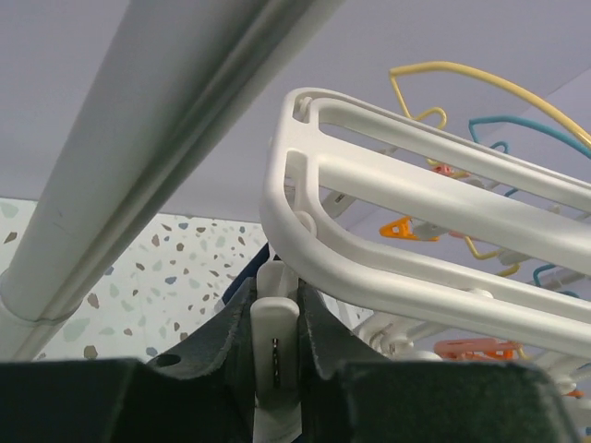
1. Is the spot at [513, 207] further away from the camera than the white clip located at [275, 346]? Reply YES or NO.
YES
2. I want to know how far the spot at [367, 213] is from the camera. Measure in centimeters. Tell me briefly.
Relative to the camera, the spot at [367, 213] sits at a depth of 87.5 centimeters.
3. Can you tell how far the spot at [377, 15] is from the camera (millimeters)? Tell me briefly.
The spot at [377, 15] sits 388 millimeters from the camera.
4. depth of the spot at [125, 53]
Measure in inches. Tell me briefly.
From the lens, the spot at [125, 53] is about 1.9 inches away.
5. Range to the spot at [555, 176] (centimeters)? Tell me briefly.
From the lens, the spot at [555, 176] is about 22.5 centimeters away.
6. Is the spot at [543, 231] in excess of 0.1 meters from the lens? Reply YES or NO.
YES
